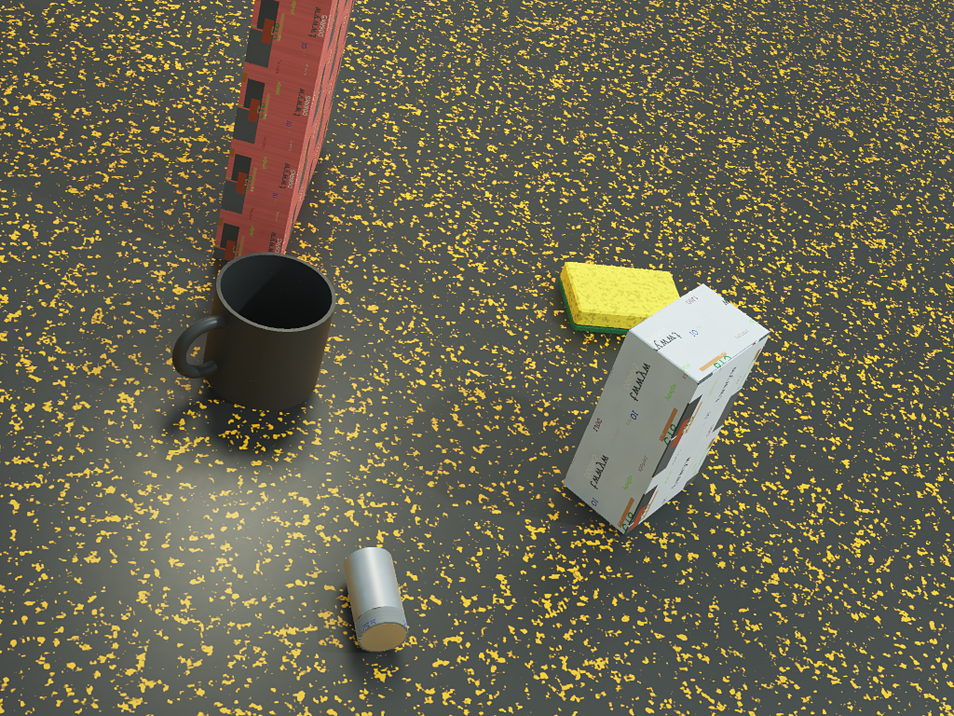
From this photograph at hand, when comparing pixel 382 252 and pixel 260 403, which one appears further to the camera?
pixel 382 252

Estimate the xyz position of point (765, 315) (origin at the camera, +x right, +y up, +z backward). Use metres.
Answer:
(0.264, 0.039, -1.301)

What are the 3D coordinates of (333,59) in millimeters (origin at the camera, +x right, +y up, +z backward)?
(-118, 246, -1169)

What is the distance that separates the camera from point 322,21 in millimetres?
1016

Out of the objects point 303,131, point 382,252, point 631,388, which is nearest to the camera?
point 631,388

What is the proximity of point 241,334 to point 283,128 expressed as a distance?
173 millimetres

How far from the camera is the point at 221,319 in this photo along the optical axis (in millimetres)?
1011

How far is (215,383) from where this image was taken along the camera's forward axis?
105.2 cm

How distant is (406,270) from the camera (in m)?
1.217

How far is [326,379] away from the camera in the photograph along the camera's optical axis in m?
1.094

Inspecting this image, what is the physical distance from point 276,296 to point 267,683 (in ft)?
1.066

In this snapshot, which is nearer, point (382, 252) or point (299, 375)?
point (299, 375)

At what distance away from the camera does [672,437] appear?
983mm

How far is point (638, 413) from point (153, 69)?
24.76 inches

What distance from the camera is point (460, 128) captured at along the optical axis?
1404 millimetres

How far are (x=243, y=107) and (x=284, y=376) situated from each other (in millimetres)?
208

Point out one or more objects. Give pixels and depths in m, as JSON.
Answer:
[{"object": "box", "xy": [663, 406], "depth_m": 0.977}, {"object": "sponge", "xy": [613, 296], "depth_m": 1.224}]

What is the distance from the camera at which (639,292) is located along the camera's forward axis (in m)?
1.237
